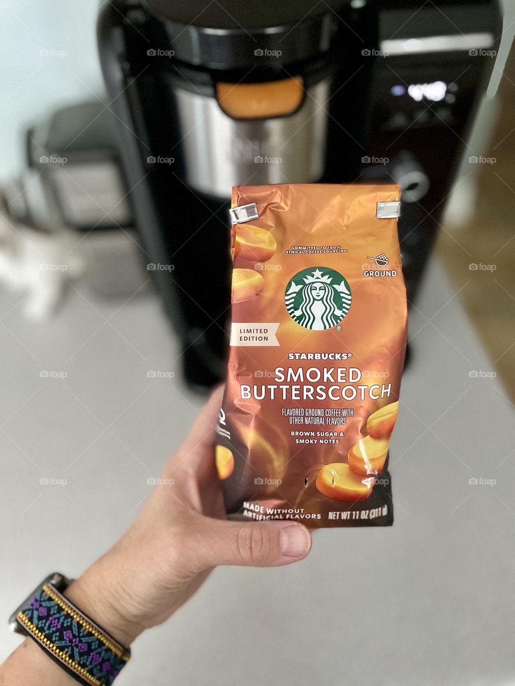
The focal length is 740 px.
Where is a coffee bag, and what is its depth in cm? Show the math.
Pixel: (313, 354)
Edges: (307, 524), (321, 186)
Span in the image = √((321 − 307)² + (524 − 186)²) = 338 px
Actual span ≈ 19.0 cm
Distance from the camera = focal length × actual span / span in the image = 740 × 19.0 / 338 = 41.6 cm
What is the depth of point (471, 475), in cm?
50.8
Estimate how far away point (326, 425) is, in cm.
41.6
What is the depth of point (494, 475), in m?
0.508
